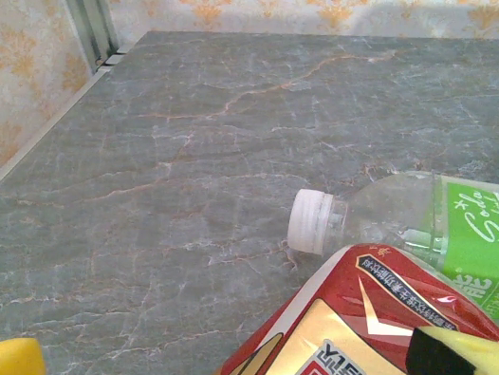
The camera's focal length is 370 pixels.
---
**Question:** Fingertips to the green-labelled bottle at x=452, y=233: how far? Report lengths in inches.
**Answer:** 4.3 inches

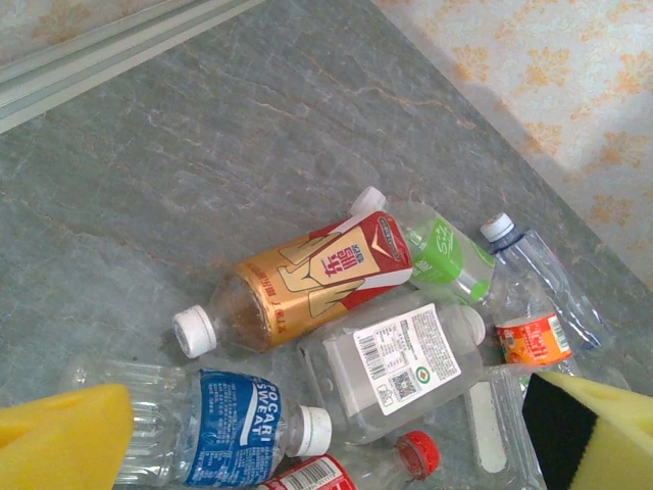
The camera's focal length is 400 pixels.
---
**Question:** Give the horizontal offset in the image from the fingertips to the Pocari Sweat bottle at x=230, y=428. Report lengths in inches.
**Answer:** left: 2.1 inches

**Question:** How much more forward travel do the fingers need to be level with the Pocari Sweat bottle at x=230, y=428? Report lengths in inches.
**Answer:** 3.3 inches

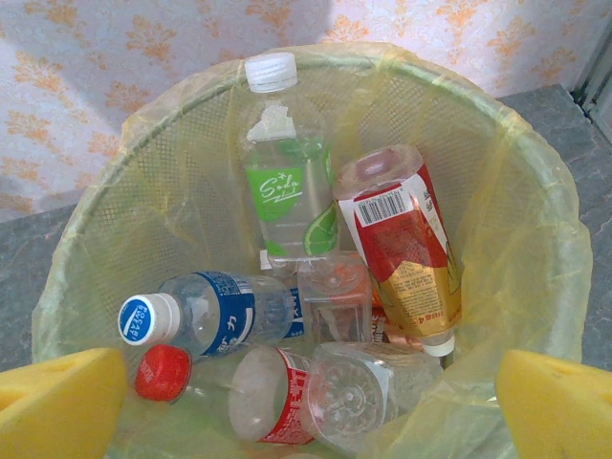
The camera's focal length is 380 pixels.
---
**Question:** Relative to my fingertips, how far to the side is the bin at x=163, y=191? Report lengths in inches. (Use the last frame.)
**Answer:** left: 4.2 inches

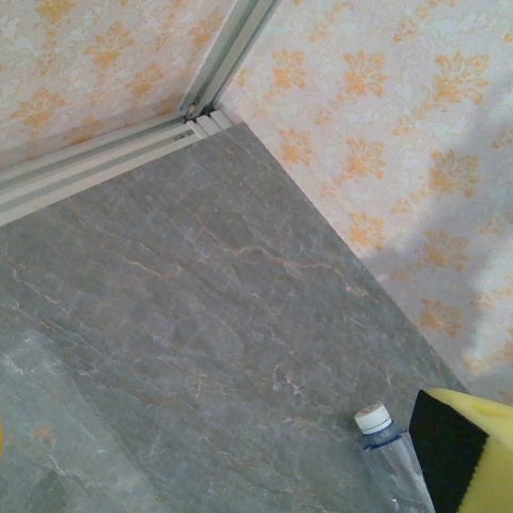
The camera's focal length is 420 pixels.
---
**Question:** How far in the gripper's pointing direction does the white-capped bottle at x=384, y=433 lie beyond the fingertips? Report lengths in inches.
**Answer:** 8.8 inches

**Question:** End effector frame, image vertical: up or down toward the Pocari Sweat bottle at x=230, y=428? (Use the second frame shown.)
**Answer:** down

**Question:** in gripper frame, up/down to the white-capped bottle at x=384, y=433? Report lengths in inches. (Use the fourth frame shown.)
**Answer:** down: 10.1 inches

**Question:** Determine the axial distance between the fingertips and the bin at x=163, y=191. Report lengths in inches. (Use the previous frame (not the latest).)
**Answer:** 7.3 inches

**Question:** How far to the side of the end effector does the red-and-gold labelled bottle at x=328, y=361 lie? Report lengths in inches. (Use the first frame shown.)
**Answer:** right: 1.2 inches

